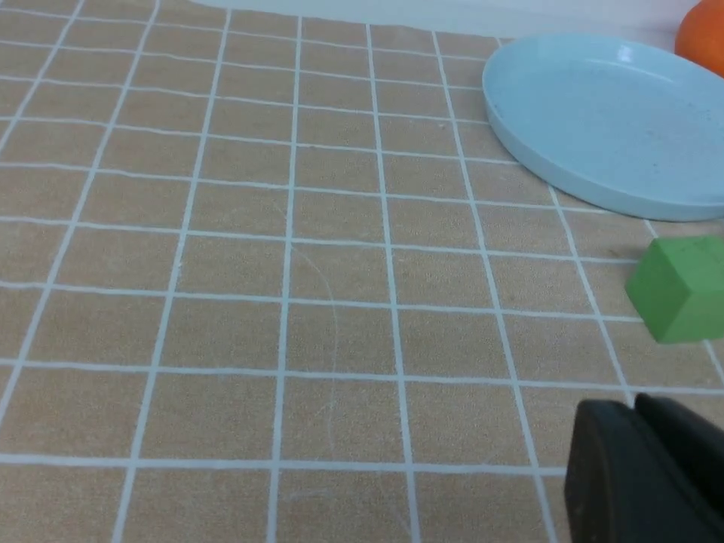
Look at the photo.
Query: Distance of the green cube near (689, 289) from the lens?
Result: ~28.4 centimeters
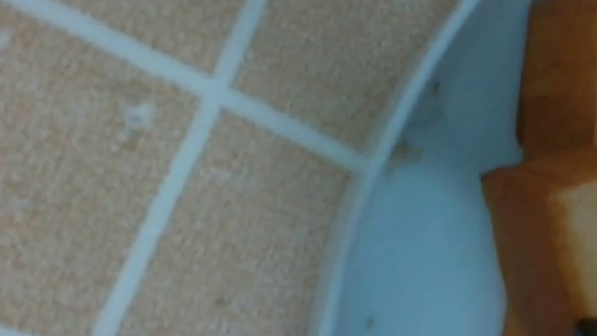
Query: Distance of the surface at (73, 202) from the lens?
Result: ~12.6 centimeters
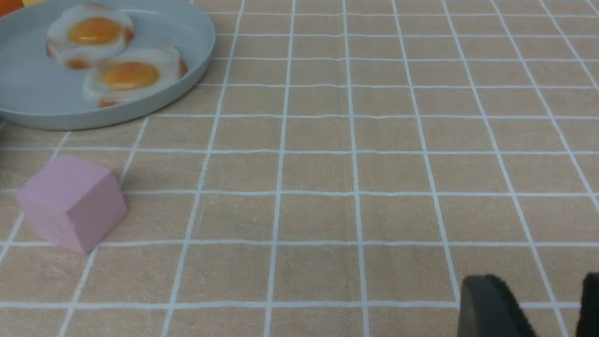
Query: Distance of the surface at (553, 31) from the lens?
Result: ~47.0 centimeters
